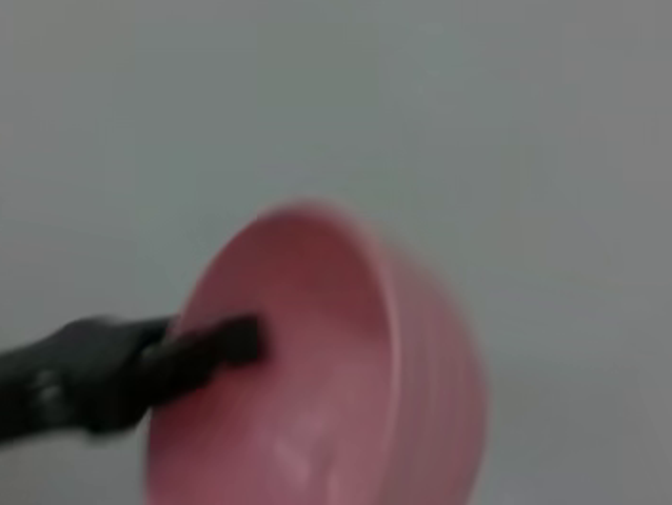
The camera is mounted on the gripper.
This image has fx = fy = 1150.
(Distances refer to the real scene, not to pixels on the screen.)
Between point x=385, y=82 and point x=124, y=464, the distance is 61.9 centimetres.
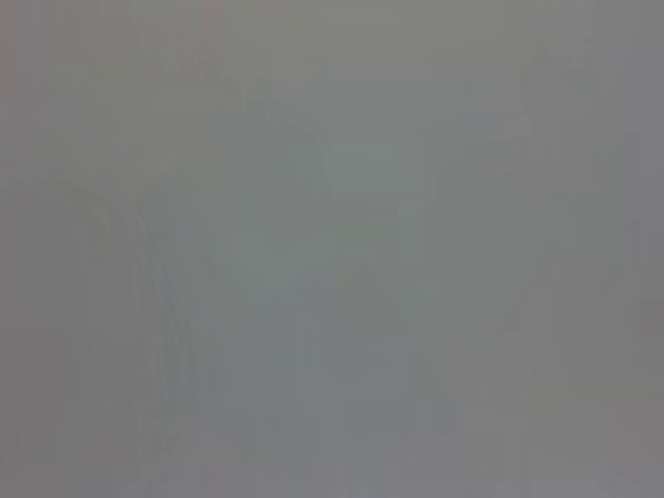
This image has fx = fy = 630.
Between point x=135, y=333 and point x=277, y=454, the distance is 12.6 centimetres.
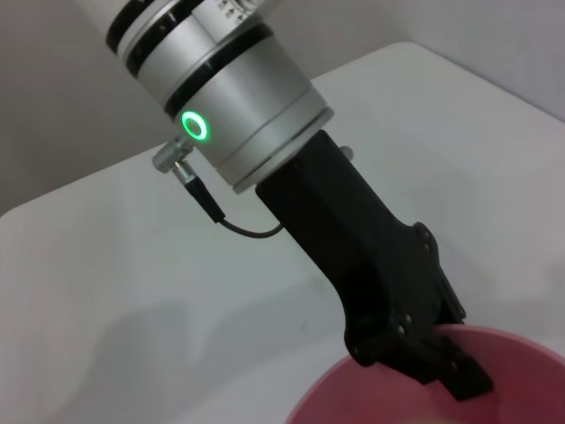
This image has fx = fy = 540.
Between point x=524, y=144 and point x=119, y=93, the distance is 112.5 centimetres.
